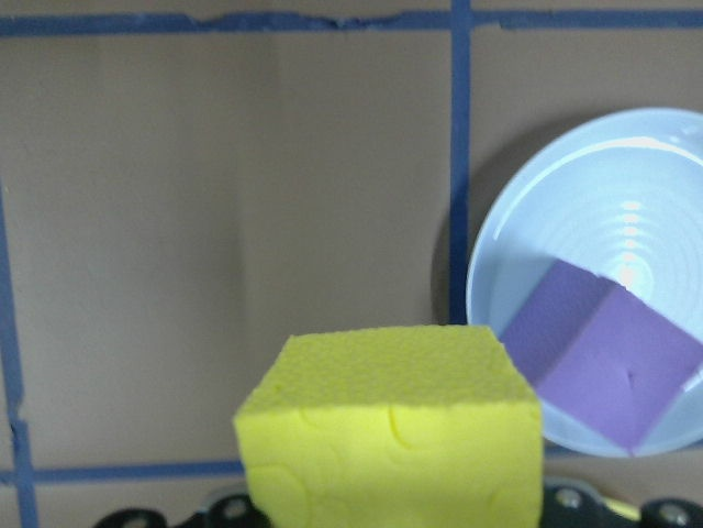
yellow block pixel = (392, 427)
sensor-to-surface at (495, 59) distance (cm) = 25.9
